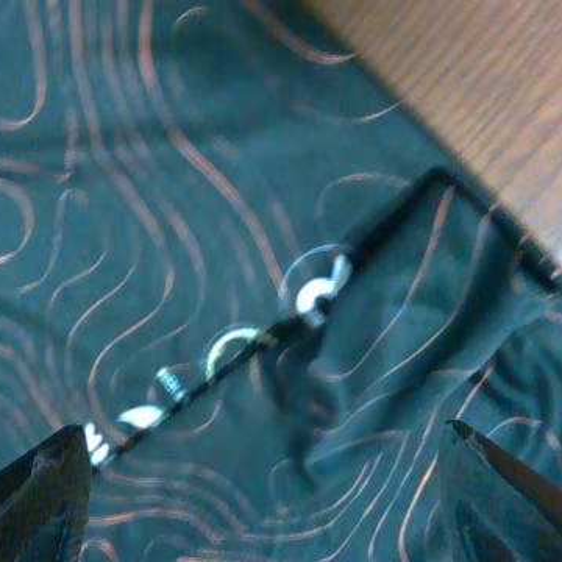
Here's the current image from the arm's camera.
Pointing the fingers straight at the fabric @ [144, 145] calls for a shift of 5.0 centimeters left and 3.3 centimeters up.
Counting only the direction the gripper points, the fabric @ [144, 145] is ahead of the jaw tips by 14.8 centimeters.
